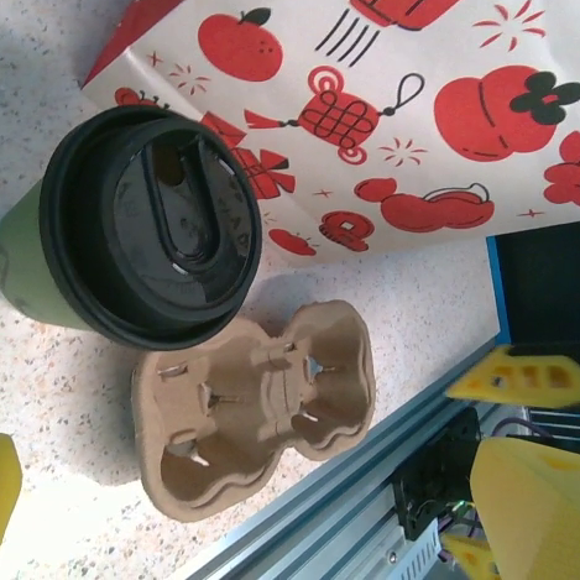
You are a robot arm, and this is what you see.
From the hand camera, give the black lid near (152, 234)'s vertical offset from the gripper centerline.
up: 1.6 centimeters

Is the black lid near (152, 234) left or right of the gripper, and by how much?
left: 3.0 centimeters

